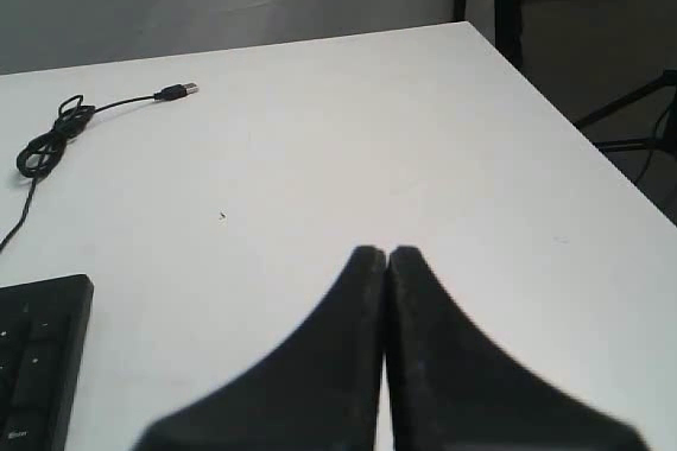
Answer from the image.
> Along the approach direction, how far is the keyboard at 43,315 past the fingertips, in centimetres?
Around 17.1 cm forward.
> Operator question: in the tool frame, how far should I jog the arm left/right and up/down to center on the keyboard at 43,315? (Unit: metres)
The sideways and vertical offset from the gripper's axis to the keyboard at 43,315 is 0.181 m to the left and 0.119 m down.
